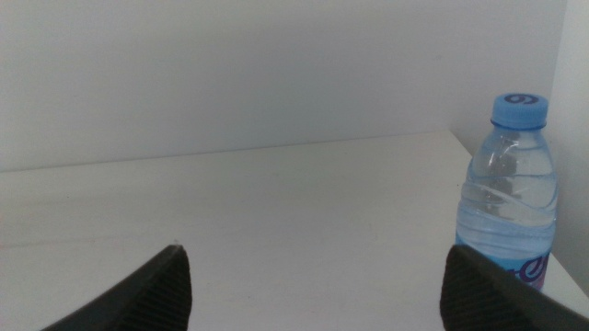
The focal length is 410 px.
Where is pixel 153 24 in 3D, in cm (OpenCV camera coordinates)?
(-18.2, -19.4, 56.4)

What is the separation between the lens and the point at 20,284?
40.3 cm

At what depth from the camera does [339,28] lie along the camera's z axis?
1.868ft

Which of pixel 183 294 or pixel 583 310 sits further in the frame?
pixel 583 310

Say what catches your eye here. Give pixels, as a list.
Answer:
- clear water bottle (511, 192)

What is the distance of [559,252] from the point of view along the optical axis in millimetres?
599

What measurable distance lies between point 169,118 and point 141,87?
0.058 meters

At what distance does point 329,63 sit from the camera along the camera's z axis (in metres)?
0.592

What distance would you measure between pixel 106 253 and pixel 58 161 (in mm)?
299

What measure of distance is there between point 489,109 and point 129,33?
531mm

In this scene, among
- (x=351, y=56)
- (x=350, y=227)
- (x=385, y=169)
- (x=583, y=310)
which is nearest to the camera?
(x=583, y=310)

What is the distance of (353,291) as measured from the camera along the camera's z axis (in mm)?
355

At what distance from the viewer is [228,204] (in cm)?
50.6

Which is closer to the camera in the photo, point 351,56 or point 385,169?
point 385,169

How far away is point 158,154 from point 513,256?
1.729ft

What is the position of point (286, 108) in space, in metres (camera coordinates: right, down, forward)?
(-0.002, -0.088, 0.624)

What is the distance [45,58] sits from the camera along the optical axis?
0.585 m

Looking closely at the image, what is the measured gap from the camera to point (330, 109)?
62.4 cm
